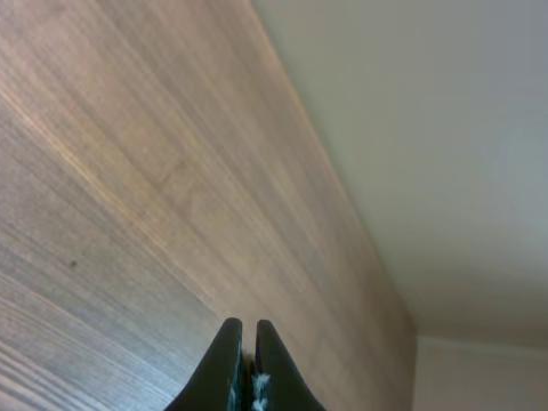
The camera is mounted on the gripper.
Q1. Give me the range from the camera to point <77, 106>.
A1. Roughly 0.289 m.

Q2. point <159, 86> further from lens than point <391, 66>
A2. No.

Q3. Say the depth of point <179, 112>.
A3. Roughly 0.384 m.

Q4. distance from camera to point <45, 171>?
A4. Roughly 0.263 m.

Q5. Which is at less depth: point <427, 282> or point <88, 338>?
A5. Point <88, 338>.

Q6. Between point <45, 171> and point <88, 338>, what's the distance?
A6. Roughly 0.132 m.

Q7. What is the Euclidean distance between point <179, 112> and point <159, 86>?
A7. Roughly 0.034 m.

